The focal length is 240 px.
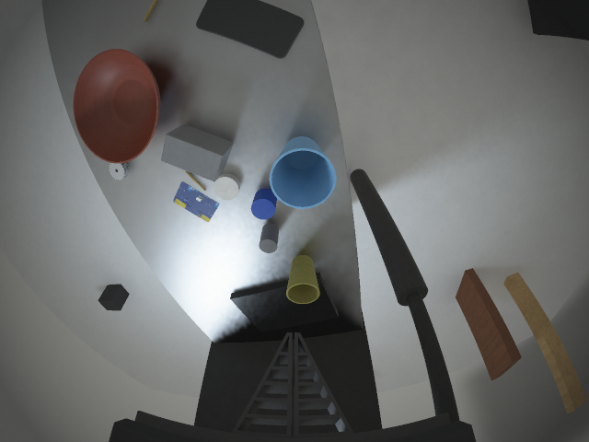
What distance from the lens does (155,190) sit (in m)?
0.43

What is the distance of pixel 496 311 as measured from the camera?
1.23 meters

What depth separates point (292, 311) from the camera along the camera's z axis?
60.5 cm

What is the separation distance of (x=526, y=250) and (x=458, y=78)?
5.792ft

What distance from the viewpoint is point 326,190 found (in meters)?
0.33

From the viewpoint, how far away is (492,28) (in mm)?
668

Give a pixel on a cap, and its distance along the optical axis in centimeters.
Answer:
[226,187], 41.4 centimeters

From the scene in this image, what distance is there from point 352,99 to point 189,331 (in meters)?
2.41

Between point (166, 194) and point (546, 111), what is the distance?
204.4 centimetres

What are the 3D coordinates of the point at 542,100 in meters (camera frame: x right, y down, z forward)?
(1.564, -0.757, 0.823)

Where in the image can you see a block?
(196, 151)

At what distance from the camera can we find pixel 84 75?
9.59 inches

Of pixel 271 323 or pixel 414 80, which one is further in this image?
pixel 414 80

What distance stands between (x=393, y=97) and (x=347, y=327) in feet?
3.23

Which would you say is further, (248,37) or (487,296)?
(487,296)

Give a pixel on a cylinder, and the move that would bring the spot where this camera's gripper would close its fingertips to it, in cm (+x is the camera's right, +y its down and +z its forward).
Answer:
[264,204], offset (-4.9, -8.5, 29.2)

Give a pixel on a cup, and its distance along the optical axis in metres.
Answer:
(302, 174), 0.391 metres

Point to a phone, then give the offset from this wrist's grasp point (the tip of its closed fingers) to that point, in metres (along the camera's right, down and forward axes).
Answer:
(252, 24), offset (-0.060, -0.340, 0.156)

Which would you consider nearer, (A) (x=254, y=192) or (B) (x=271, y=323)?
(A) (x=254, y=192)

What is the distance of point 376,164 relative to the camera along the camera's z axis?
1161 mm

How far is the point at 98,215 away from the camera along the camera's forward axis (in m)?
1.35

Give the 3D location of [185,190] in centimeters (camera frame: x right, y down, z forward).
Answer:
(-20.8, -5.9, 43.1)
